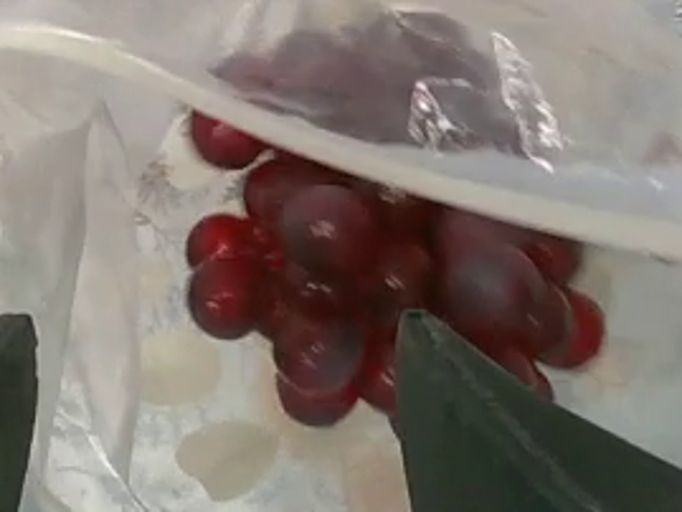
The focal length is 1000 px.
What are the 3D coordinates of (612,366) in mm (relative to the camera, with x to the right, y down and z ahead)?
(75, 31, 293)

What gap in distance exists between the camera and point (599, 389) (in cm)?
29.4

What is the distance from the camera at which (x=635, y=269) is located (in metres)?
0.29

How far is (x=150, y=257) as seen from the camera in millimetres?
361

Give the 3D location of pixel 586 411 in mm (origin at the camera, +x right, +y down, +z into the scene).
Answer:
(69, 44, 296)

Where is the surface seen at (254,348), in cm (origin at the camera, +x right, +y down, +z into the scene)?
(-3.0, 3.2, 34.5)

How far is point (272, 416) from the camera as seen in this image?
1.120 feet

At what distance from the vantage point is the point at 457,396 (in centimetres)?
11.5

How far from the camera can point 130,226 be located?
0.36 m

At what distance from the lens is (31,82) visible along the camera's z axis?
127 millimetres

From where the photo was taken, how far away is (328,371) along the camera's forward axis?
22.3 centimetres

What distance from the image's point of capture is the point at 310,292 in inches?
8.77
